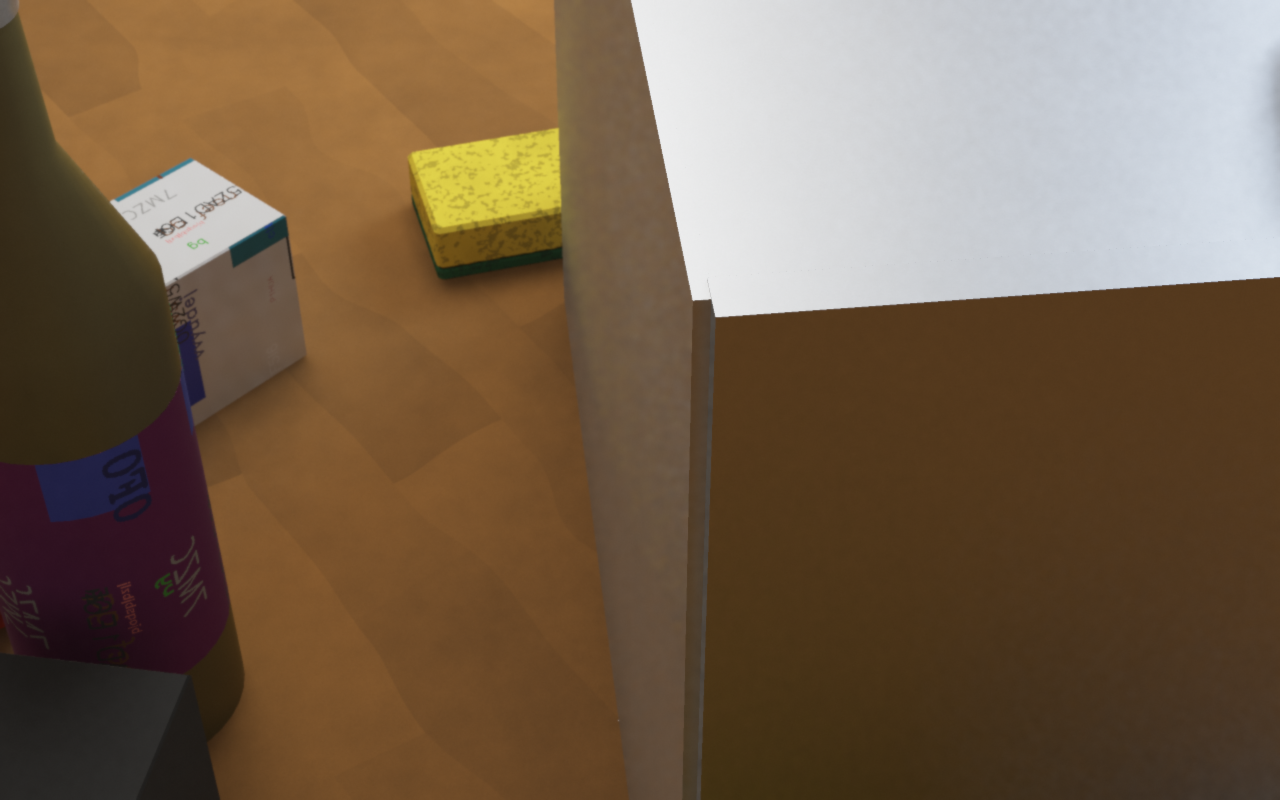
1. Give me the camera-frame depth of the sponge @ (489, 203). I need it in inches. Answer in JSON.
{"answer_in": 35.5}
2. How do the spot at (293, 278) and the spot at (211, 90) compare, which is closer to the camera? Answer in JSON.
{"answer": "spot at (293, 278)"}
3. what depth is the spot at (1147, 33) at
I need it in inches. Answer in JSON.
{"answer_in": 17.5}
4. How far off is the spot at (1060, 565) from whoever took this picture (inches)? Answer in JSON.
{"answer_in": 16.9}
